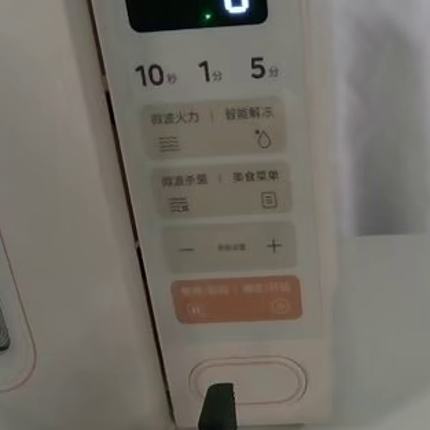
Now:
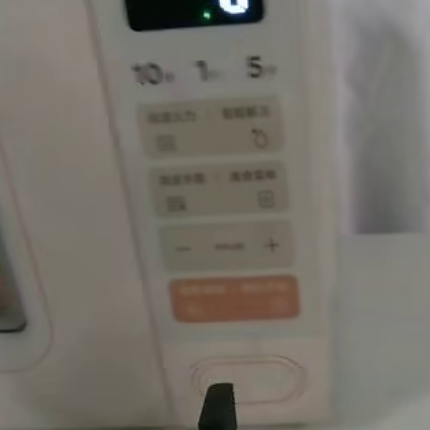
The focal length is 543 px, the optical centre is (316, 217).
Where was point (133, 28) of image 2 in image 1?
[136, 29]
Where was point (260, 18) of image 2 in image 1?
[263, 19]
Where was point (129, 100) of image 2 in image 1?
[132, 101]
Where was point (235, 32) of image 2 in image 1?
[238, 33]
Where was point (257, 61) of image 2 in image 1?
[260, 62]
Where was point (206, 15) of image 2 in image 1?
[208, 16]
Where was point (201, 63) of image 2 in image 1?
[204, 64]
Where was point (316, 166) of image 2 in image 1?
[319, 167]
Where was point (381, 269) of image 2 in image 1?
[382, 270]
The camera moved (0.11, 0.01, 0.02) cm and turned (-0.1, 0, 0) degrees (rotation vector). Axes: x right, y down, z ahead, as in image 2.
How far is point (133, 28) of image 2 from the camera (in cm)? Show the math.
Same point in image 1: (136, 29)
Lens distortion: small
Without the rotation = (136, 29) rotated by (0.1, 0, 0) degrees = (136, 28)
Disparity in x = 136 - 133 = 3 px, too small to triangulate
Depth by eye ≈ 20.5 cm
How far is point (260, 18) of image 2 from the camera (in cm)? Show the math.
Same point in image 1: (263, 19)
Lens distortion: small
Without the rotation = (263, 19) rotated by (0.1, 0, 0) degrees = (263, 18)
Disparity in x = 263 - 260 = 3 px, too small to triangulate
Depth by eye ≈ 20.3 cm
